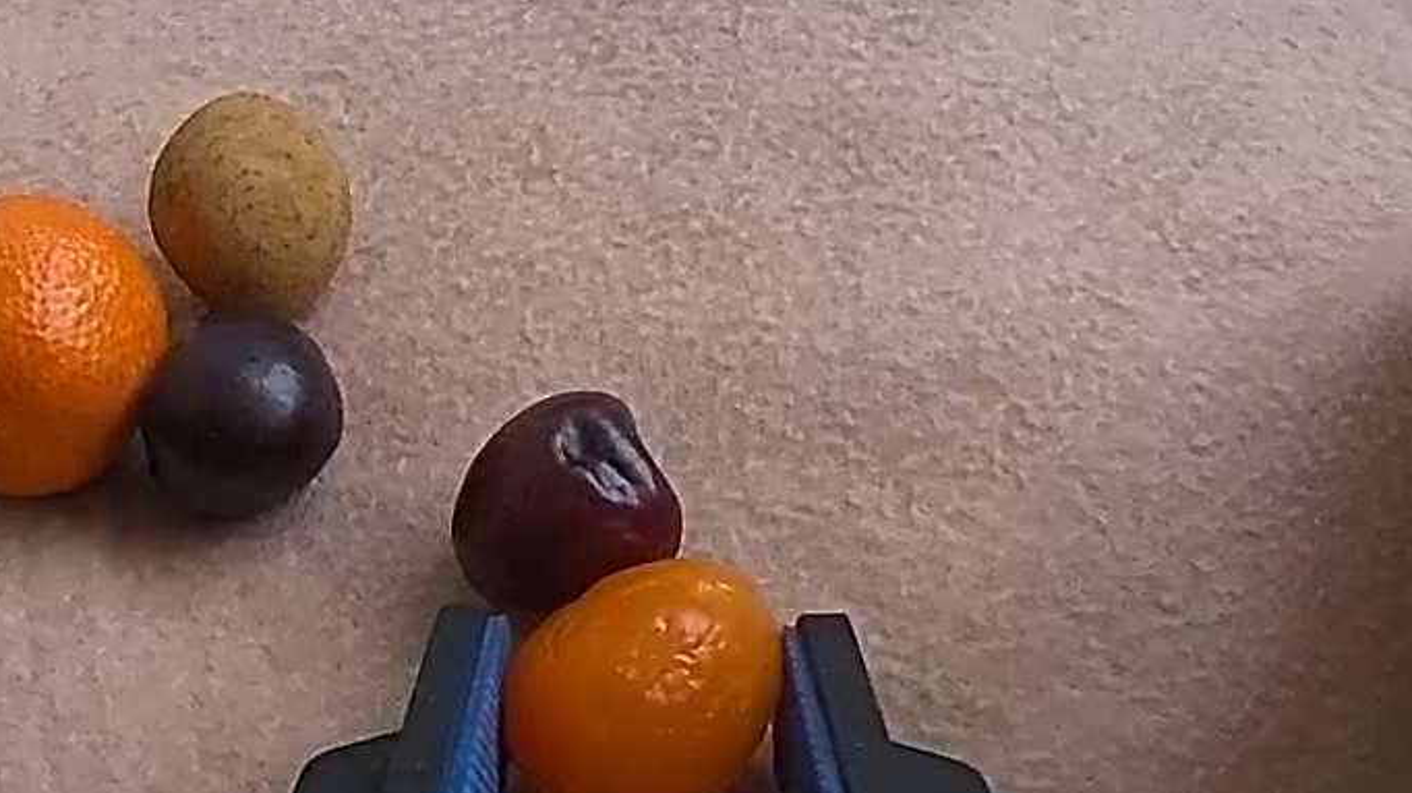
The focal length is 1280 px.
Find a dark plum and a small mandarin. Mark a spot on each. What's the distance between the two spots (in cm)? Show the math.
Dark plum: at (564, 502), depth ~ 12.9 cm
Small mandarin: at (646, 702), depth ~ 11.1 cm
Gap across the image ~ 1.8 cm
Depth gap = 12.9 - 11.1 = 1.8 cm
Straight-line distance = sqrt(gap across the image**2 + depth gap**2) = sqrt(1.8**2 + 1.8**2) = 2.5 cm
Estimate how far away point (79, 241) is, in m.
0.140
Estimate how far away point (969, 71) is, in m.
0.185
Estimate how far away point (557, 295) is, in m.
0.164
